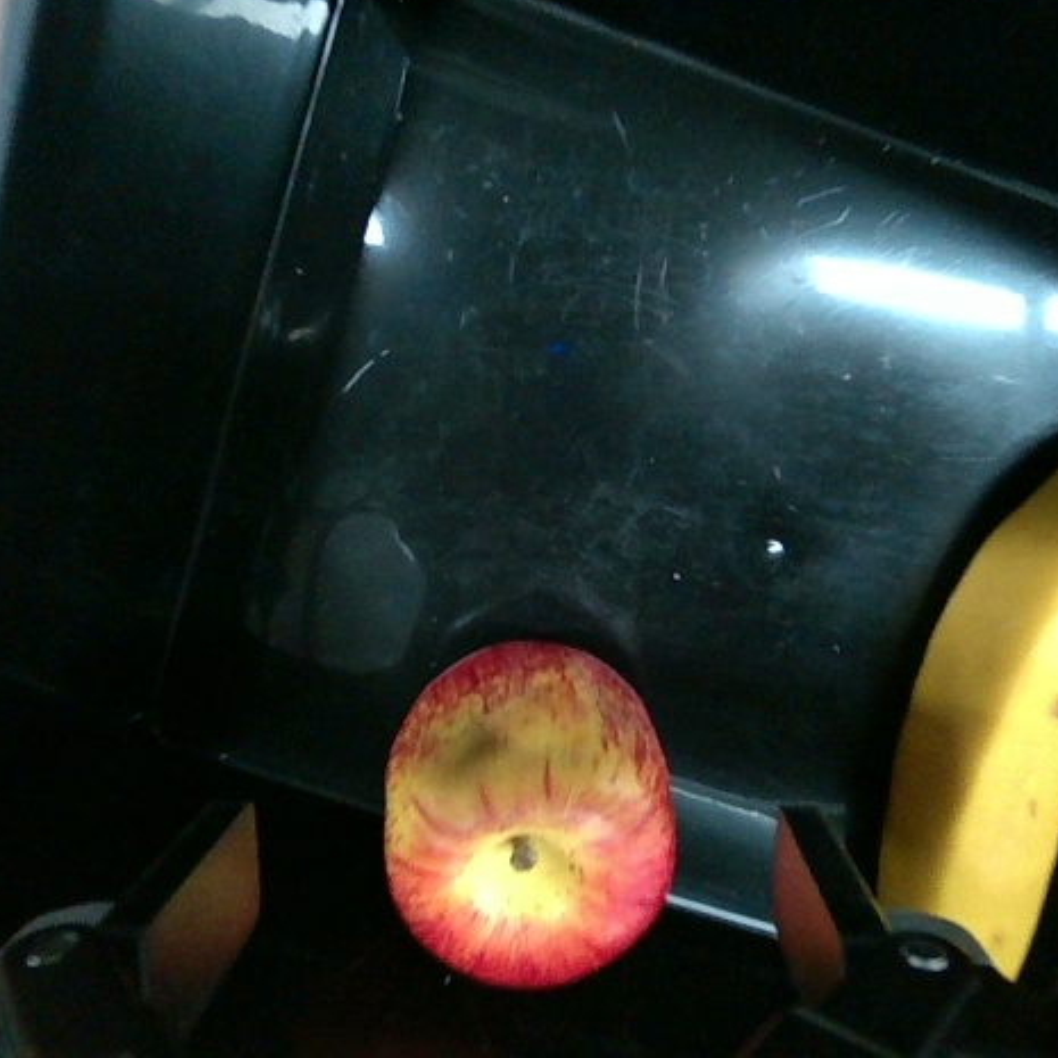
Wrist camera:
Where along the depth axis is the apple near column 531, row 817, counting from the camera?
a. 633 mm b. 341 mm c. 1176 mm d. 184 mm
=> d
For my lab report, what is the width of the apple near column 531, row 817?
a. 63 mm b. 121 mm
=> a
